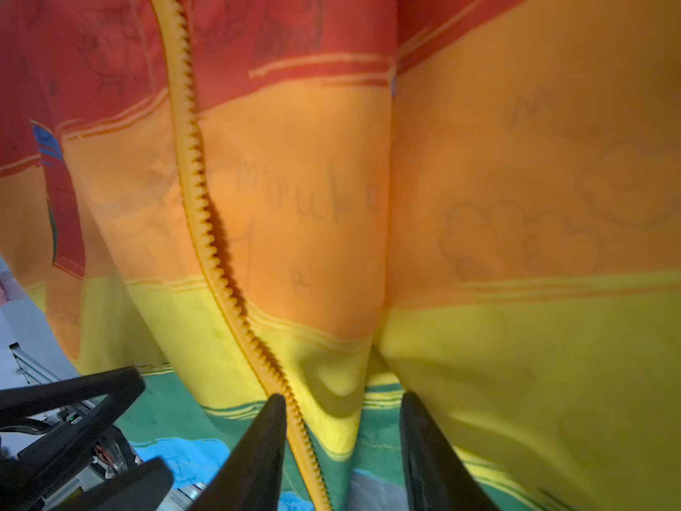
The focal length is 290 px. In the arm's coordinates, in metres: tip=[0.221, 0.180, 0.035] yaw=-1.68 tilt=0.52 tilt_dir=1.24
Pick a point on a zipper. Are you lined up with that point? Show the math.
Zipper: pixel (169, 18)
Where the gripper would land: (343, 401)
Gap right in the image ≈ -0.041 m
Gap up in the image ≈ 0.104 m
Image right, in the arm's axes = (cos(yaw), sin(yaw)) = (cos(-1.68), sin(-1.68)) = (-0.109, -0.994)
Image up, in the arm's axes = (-sin(yaw), cos(yaw)) = (0.994, -0.109)
Move = gap right * image right + gap up * image up = -0.041 * (-0.109, -0.994) + 0.104 * (0.994, -0.109) = (0.108, 0.029) m
Target = tip + move = (0.221, 0.180) + (0.108, 0.029) = (0.329, 0.209) m
Length of the move = sqrt(0.108^2 + 0.029^2) = 0.112 m
Lined up (within 0.02 m)? 0.112 >= 0.02, so no
